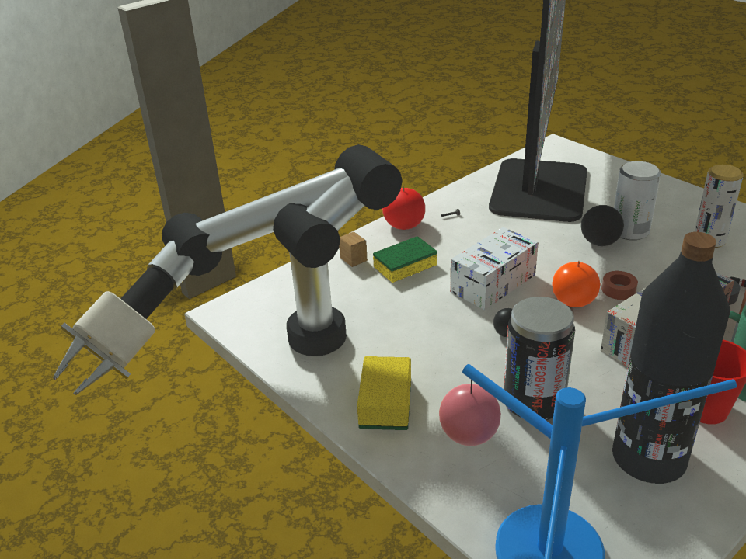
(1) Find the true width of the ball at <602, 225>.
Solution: 0.07 m
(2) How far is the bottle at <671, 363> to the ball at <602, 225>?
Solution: 0.51 m
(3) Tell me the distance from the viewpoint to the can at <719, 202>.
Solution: 1.26 m
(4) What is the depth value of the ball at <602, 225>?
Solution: 1.29 m
